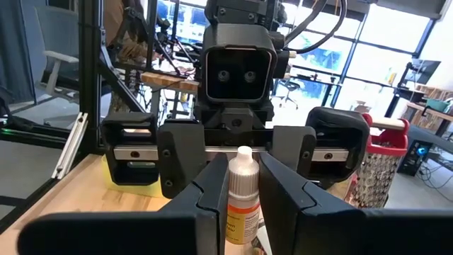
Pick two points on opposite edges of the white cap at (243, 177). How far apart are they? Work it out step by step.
Actual span ~ 2.3 cm
Edges: (243, 146), (243, 199)
Apparent span = 199 - 146 = 53 px
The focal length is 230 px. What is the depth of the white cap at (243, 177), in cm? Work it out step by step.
Distance from the camera = focal length * actual span / apparent span = 230 * 2.3 / 53 = 10.0 cm
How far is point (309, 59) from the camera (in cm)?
420.3
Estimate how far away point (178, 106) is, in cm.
288.6
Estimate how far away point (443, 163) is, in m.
2.770
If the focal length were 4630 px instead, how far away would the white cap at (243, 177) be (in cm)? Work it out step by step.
Distance from the camera = focal length * actual span / apparent span = 4630 * 2.3 / 53 = 200.9 cm
